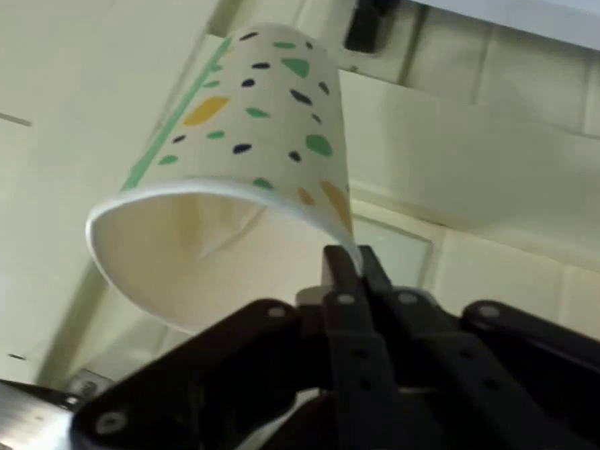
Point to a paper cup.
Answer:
[259, 117]

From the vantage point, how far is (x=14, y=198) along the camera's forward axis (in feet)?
1.18

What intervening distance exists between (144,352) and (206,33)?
0.27 meters

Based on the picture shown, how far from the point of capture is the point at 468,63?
43.5cm

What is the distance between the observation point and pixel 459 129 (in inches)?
15.44

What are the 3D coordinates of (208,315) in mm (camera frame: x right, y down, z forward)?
(-38, 37, 200)

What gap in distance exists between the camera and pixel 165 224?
195 mm

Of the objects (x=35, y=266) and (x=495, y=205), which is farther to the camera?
(x=495, y=205)

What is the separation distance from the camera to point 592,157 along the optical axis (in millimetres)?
386

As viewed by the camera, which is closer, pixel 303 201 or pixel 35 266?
pixel 303 201

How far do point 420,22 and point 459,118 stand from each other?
0.349ft

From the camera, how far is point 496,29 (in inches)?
17.68

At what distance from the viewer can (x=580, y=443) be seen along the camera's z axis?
0.08m

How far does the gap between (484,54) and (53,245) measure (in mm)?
385

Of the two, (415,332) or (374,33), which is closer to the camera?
(415,332)

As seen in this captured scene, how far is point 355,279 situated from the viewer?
0.14 m

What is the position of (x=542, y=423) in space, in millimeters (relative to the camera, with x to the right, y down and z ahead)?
(37, 31, 80)

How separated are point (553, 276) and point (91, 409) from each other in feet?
1.16
